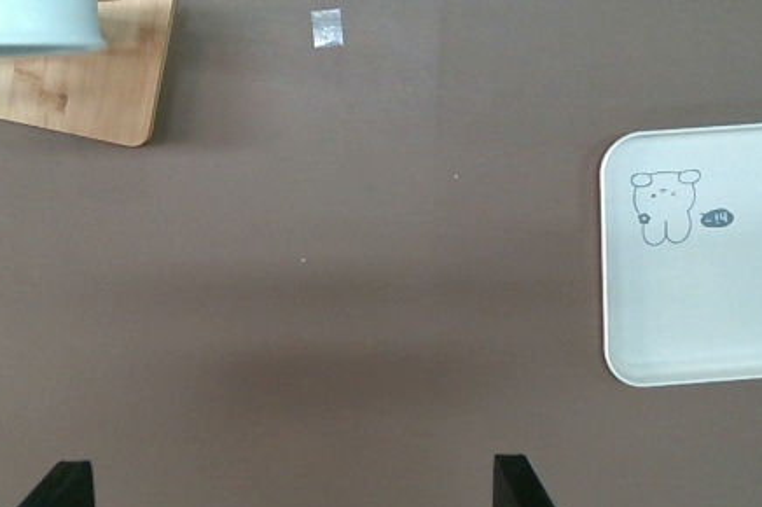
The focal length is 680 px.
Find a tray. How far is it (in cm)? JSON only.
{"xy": [748, 235], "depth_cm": 57.9}
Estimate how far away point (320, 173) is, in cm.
57.2
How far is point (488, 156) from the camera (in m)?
0.571
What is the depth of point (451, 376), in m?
0.592
